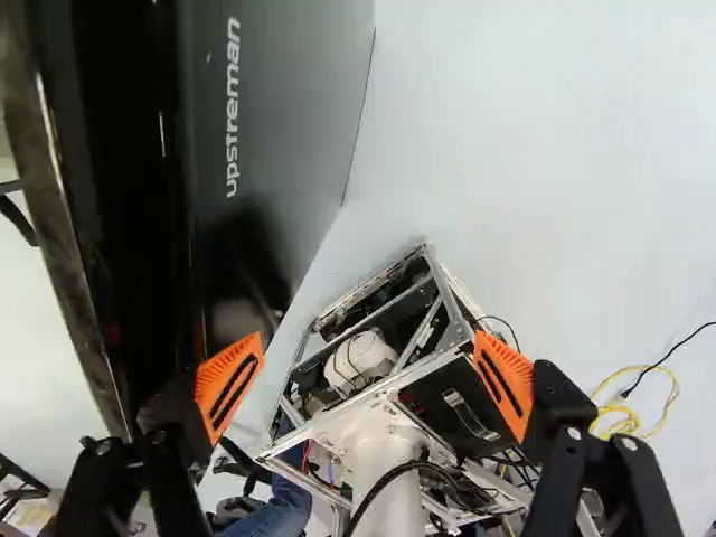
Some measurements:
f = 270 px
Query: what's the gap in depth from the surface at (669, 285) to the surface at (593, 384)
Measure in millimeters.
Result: 223
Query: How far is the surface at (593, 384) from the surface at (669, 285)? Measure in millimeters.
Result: 518
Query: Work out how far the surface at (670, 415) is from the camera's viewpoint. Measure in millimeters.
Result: 1281
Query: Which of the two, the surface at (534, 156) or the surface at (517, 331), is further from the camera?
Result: surface at (517, 331)
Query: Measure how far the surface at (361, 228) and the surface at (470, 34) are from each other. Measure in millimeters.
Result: 584
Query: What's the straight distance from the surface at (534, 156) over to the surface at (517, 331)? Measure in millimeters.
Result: 655
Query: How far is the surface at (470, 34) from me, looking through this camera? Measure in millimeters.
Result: 670
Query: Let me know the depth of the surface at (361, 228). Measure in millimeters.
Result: 906
